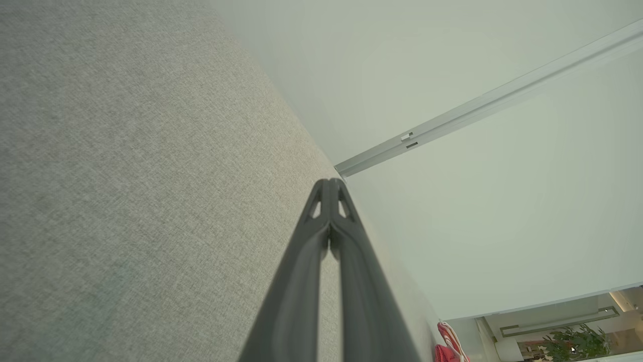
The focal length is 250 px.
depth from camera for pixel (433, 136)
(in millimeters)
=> 720 millimeters.
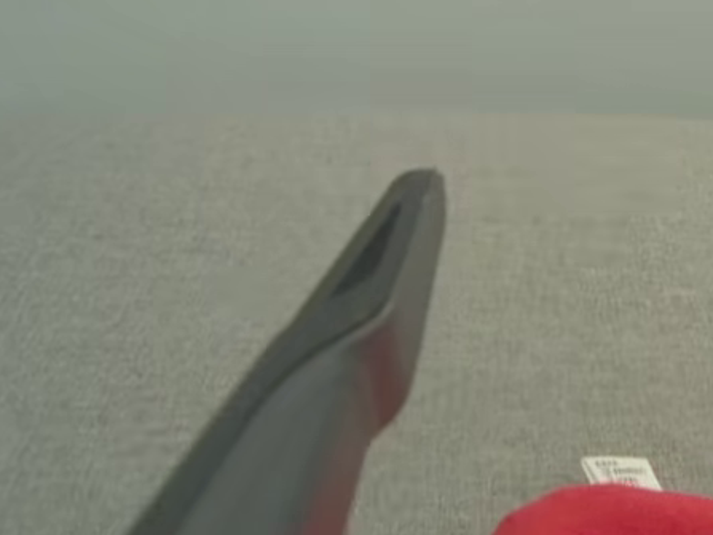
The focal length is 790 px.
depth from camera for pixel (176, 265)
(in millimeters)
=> 307 millimeters.
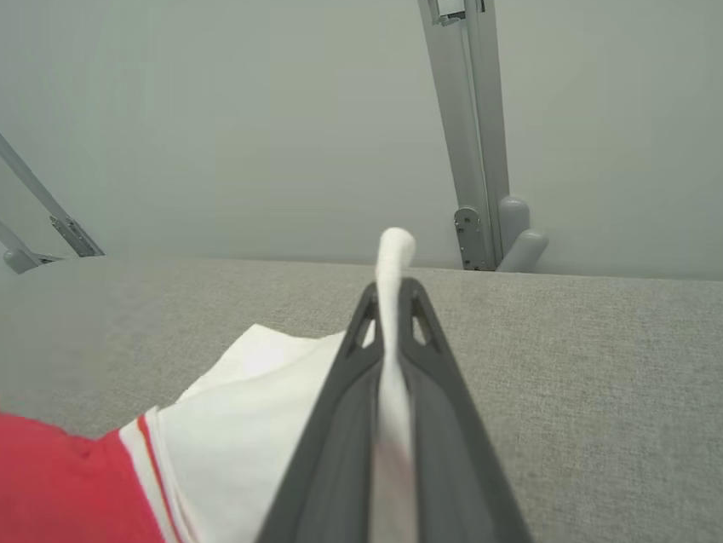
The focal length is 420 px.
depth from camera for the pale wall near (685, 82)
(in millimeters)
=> 385 millimeters.
